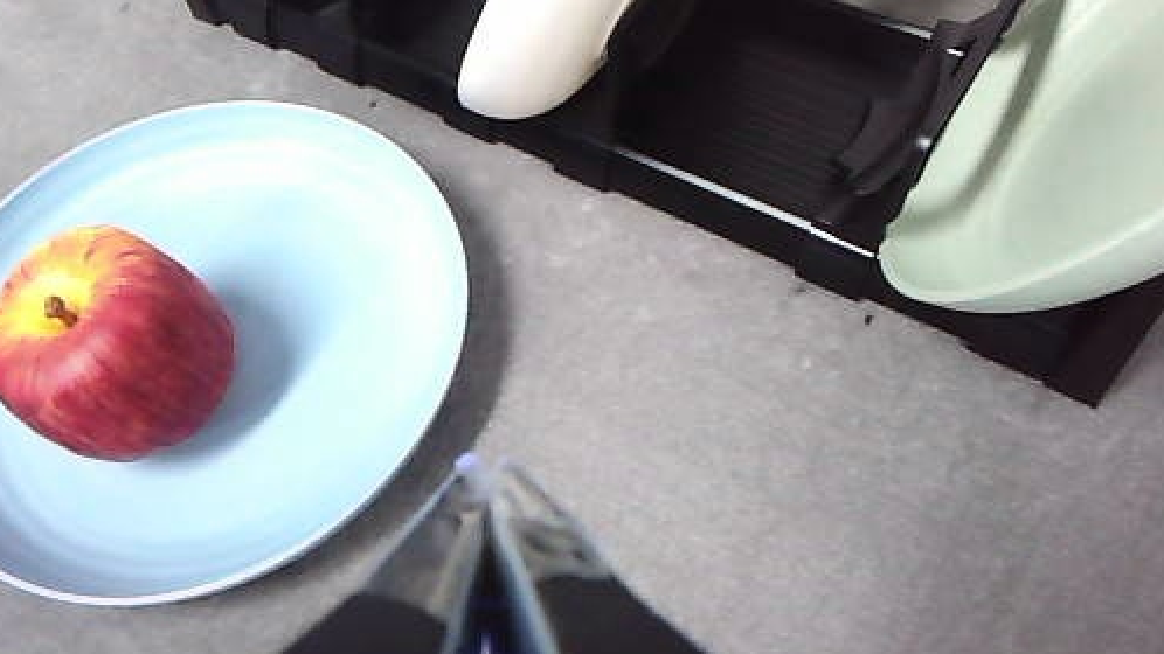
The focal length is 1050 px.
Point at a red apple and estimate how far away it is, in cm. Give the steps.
Location: (108, 339)
Edges: (5, 278), (211, 415)
Apparent span = √((211 - 5)² + (415 - 278)²) = 247 px
Actual span ≈ 7.6 cm
Depth = focal length × actual span / apparent span = 1050 × 7.6 / 247 = 32.3 cm
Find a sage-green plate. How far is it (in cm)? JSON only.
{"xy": [1090, 134], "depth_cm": 33.5}
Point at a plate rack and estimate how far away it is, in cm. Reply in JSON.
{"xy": [751, 113], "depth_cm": 40.9}
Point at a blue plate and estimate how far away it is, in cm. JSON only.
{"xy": [309, 274], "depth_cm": 39.2}
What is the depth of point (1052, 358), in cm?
32.8
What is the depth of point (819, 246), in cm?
35.6
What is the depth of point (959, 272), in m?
0.307
